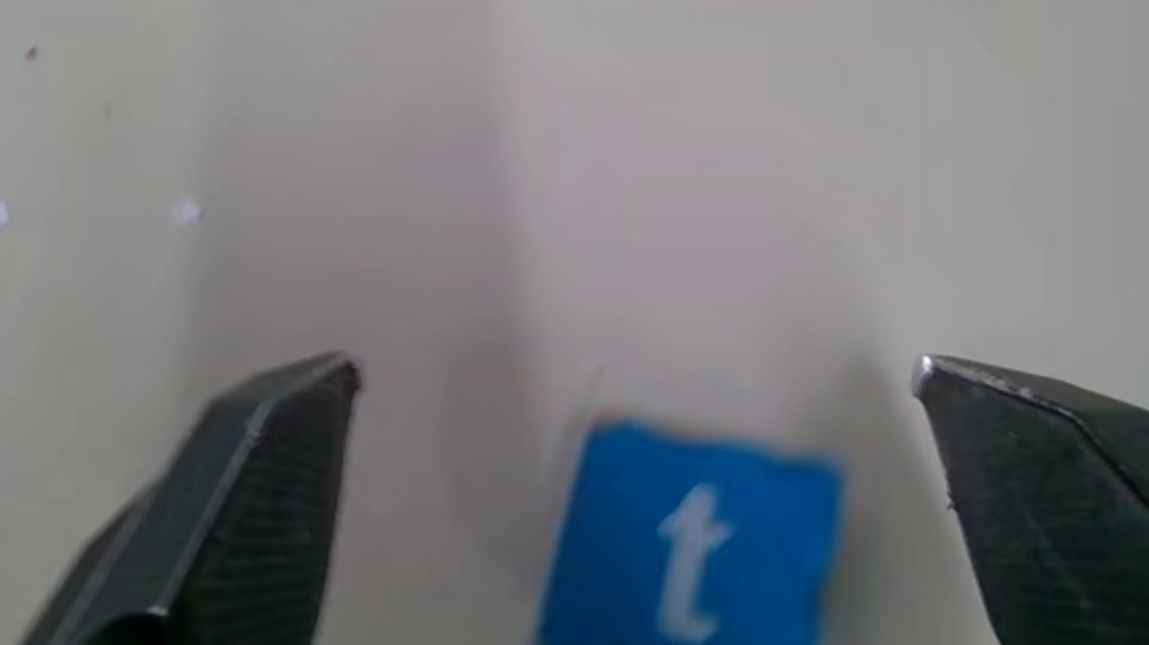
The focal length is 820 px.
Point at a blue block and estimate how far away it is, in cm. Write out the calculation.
Pixel: (695, 555)
Opposite edges: (560, 542), (820, 599)
Apparent size = √((820 − 560)² + (599 − 542)²) = 266 px
Physical size ≈ 3.0 cm
Distance = focal length × physical size / apparent size = 820 × 3.0 / 266 = 9.2 cm
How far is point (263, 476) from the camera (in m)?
0.07
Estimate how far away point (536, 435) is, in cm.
11.3
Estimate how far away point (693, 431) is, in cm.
11.1
